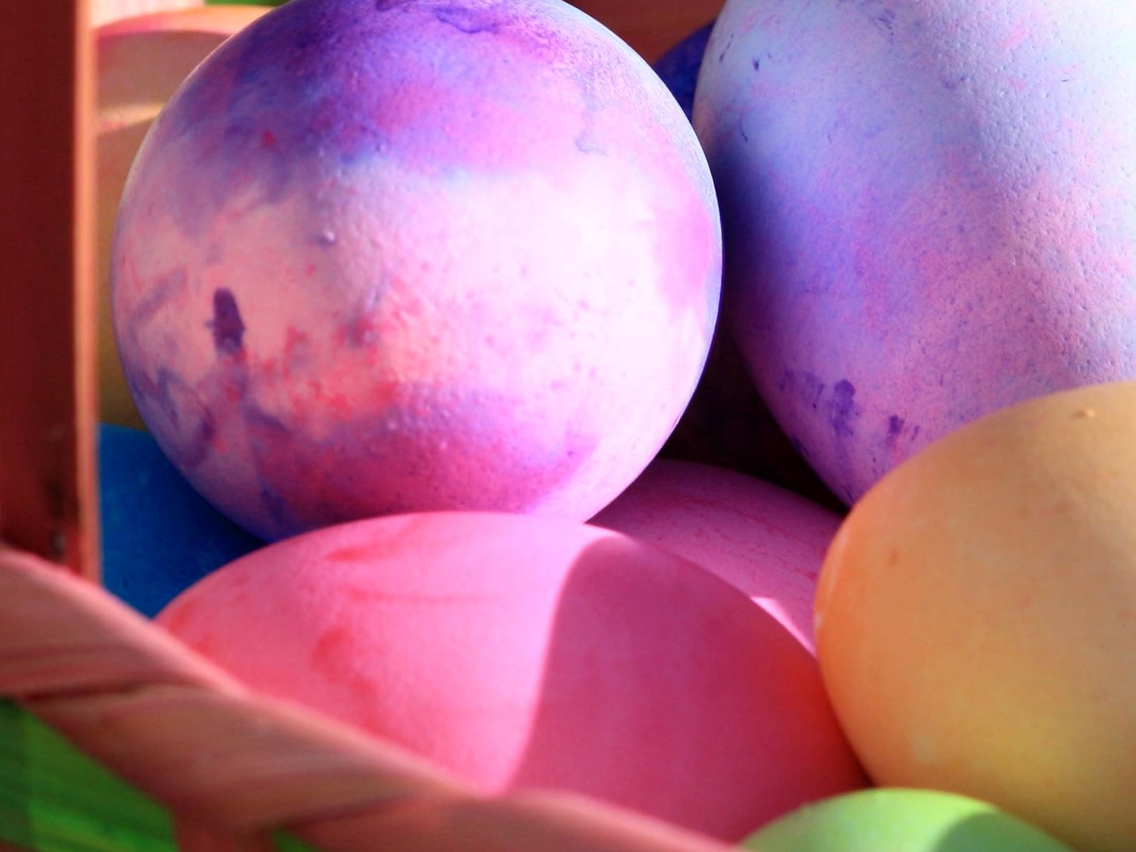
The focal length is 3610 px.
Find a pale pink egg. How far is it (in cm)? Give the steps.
Pixel: (534, 662)
Edges: (193, 587), (853, 757)
Span in pixels = sqrt((853 - 193)**2 + (757 - 587)**2) = 682 px
Real span ~ 4.7 cm
Depth = focal length * real span / span in pixels = 3610 * 4.7 / 682 = 24.9 cm
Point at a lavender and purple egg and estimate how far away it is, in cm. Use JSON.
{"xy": [1008, 172], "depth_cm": 28.3}
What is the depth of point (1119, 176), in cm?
28.4
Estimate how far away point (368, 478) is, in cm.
27.4
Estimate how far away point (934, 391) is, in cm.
28.6
